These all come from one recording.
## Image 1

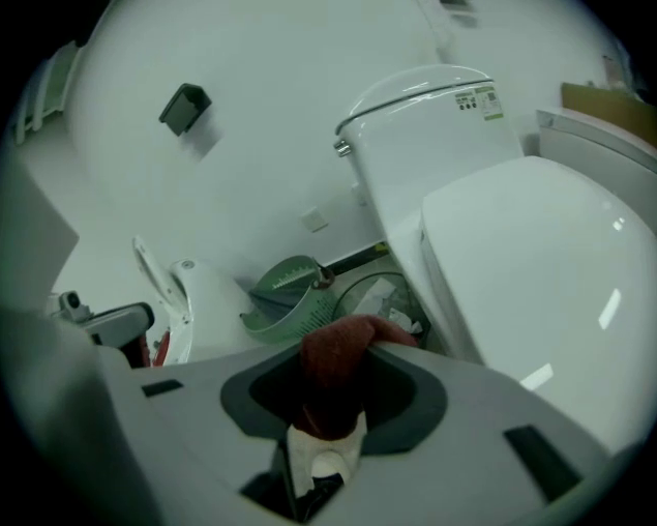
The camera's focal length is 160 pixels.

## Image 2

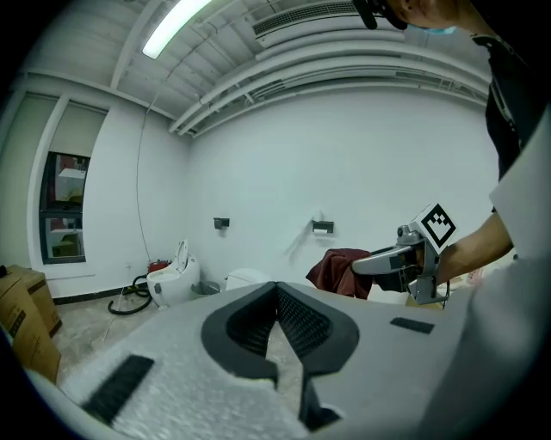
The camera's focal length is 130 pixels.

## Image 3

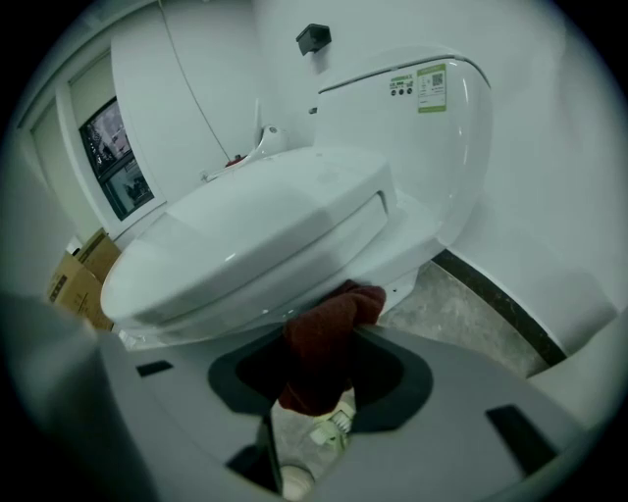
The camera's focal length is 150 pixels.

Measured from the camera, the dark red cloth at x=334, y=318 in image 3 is 8.5 centimetres away.
